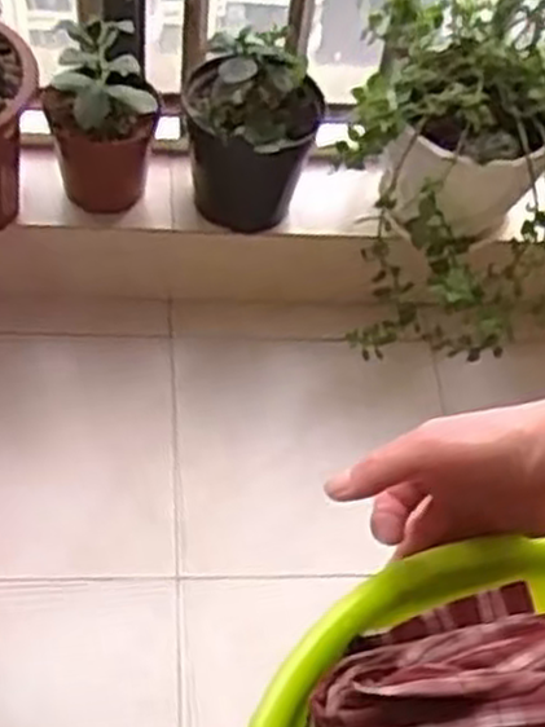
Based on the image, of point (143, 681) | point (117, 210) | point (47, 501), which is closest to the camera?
point (143, 681)

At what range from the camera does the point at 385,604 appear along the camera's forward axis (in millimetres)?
485

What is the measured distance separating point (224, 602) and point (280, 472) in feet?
0.53

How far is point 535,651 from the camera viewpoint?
414 millimetres

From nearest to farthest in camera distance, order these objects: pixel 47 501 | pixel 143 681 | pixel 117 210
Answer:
pixel 143 681 → pixel 47 501 → pixel 117 210

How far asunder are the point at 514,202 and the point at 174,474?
1.455 ft

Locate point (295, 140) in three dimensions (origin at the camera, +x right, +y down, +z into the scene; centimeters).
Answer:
(2.3, -21.5, 100.9)

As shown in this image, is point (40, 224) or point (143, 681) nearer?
point (143, 681)

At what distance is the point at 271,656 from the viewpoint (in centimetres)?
89.0

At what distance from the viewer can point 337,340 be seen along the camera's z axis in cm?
113.0

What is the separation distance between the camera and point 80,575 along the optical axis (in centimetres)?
91.8

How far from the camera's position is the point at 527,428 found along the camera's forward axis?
42.6 centimetres

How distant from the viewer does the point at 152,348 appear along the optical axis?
3.559 feet

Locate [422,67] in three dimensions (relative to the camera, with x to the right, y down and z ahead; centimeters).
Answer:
(14.3, -27.9, 99.5)

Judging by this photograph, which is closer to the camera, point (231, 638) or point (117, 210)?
point (231, 638)

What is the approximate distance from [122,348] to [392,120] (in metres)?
0.36

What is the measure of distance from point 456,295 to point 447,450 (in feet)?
1.86

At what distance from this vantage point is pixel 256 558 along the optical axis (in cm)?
95.9

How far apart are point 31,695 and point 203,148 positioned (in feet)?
2.02

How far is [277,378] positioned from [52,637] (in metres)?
0.38

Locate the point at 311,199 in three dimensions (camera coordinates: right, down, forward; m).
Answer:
(0.045, -0.189, 1.200)

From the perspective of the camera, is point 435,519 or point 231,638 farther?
point 231,638

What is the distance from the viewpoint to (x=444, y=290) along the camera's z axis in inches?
39.10
